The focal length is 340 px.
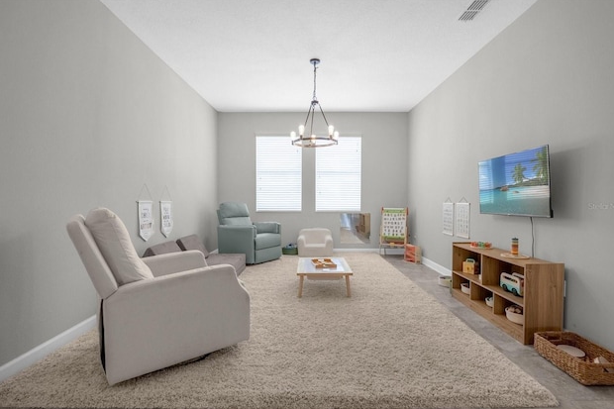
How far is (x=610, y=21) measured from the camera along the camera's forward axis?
2.31 meters

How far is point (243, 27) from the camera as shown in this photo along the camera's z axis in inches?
139

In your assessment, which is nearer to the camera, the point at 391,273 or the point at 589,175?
the point at 589,175

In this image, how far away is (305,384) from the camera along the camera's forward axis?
6.41 feet

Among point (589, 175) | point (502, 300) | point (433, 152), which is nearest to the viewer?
point (589, 175)

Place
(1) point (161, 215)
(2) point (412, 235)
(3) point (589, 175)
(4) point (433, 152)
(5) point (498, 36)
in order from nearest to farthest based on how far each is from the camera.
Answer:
(3) point (589, 175), (5) point (498, 36), (1) point (161, 215), (4) point (433, 152), (2) point (412, 235)

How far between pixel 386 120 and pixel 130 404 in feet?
21.3

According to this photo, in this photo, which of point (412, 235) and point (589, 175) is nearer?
point (589, 175)

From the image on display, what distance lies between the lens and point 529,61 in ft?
10.3

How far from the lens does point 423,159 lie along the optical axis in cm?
608

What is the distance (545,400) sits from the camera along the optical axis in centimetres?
182

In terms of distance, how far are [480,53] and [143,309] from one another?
4379mm

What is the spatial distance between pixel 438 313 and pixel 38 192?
11.2 feet

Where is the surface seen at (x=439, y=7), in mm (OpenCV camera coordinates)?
(1238, -1843, 3165)

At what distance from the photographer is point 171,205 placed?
4637 mm

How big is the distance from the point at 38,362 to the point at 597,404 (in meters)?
3.40

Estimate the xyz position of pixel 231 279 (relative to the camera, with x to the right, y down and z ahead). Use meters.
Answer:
(-0.51, 0.51, 2.28)

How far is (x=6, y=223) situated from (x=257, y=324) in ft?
6.25

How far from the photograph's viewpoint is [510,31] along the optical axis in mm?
3429

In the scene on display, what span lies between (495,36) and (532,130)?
4.26 ft

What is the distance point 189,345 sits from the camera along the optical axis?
2126mm

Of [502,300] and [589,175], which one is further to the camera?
[502,300]

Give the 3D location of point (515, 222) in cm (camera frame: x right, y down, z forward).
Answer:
(206, 18, 332)
